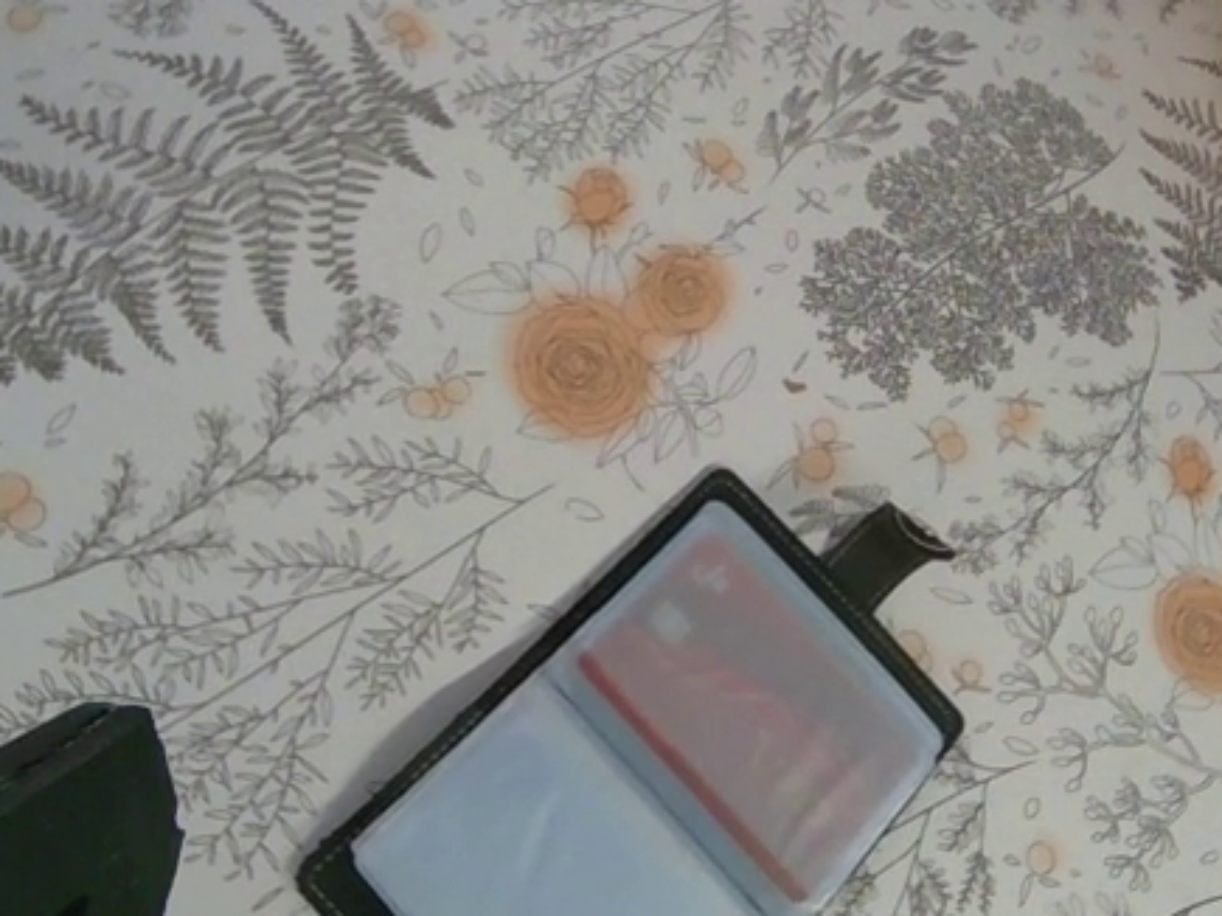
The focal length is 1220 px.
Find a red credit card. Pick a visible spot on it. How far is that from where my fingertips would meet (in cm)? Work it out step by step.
Where the fingertips would meet: at (742, 773), depth ≈ 9.5 cm
Red credit card: at (768, 723), depth ≈ 32.8 cm
Forward = object depth − fingertip depth = 32.8 − 9.5 = 23.3 cm
Right of the fingertips ≈ 1.2 cm
Down from the fingertips ≈ 7.1 cm
Distance = √(forward² + right² + down²) = √(23.3² + 1.2² + 7.1²) = 24.4 cm
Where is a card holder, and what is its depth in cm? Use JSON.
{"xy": [611, 844], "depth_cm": 30.5}
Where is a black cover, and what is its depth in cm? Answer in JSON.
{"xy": [883, 549], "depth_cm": 36.0}
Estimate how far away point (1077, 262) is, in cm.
43.5
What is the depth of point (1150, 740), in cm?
37.4
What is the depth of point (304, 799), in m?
0.30
